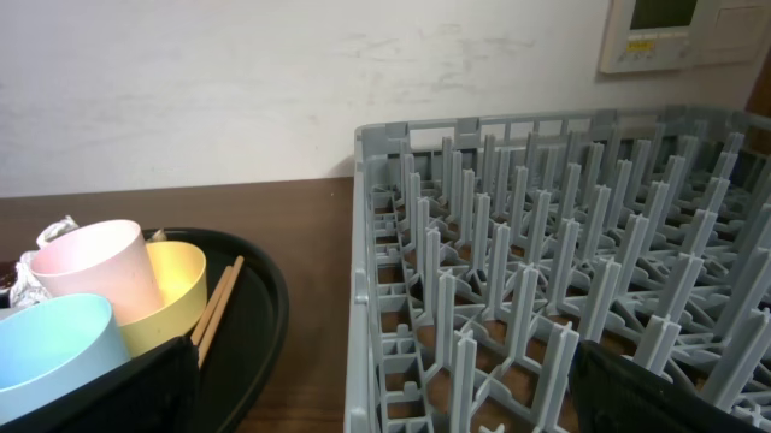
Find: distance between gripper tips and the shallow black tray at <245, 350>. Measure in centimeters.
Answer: Close to 25.9 cm.
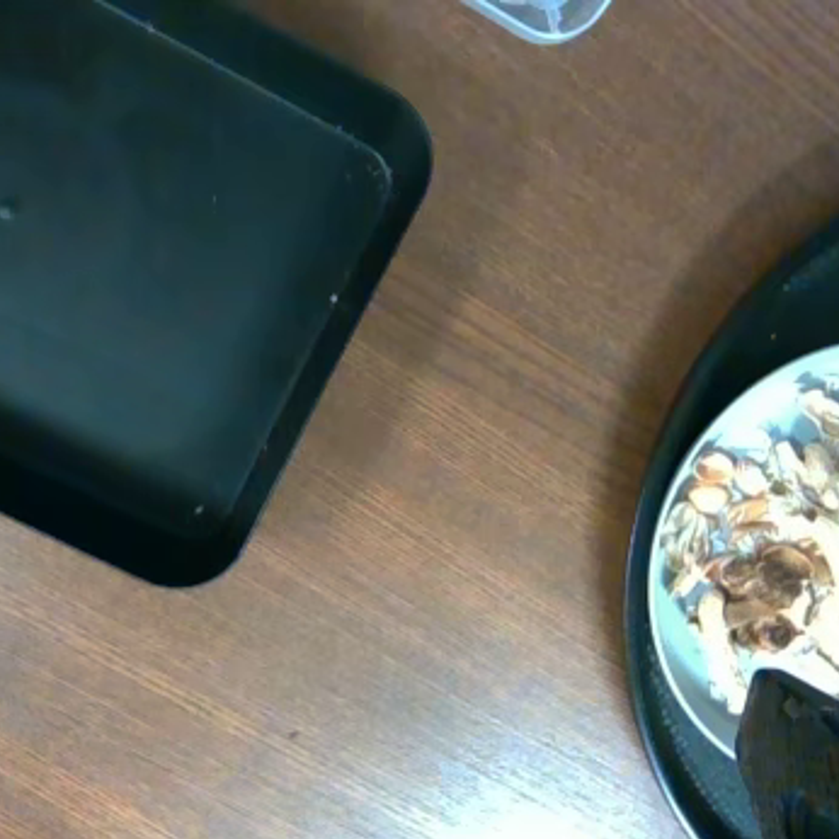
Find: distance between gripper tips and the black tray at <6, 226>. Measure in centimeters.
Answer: Close to 26.3 cm.
